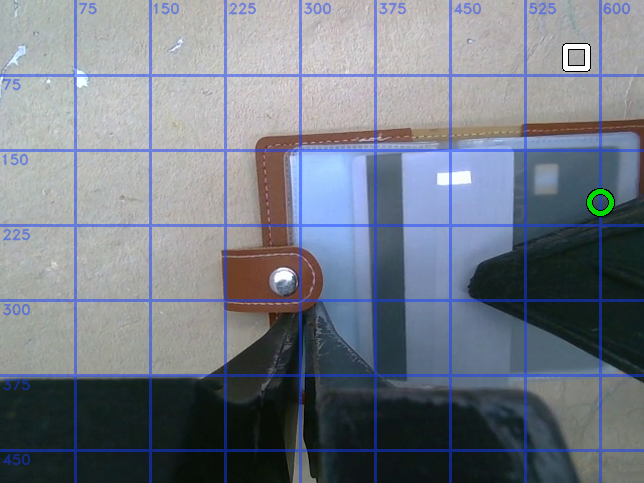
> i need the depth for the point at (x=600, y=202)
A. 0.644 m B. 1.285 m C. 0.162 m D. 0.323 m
C.
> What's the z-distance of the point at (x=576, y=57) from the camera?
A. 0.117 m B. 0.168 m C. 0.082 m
B.
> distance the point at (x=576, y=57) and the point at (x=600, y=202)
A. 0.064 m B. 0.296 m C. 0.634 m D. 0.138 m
A.
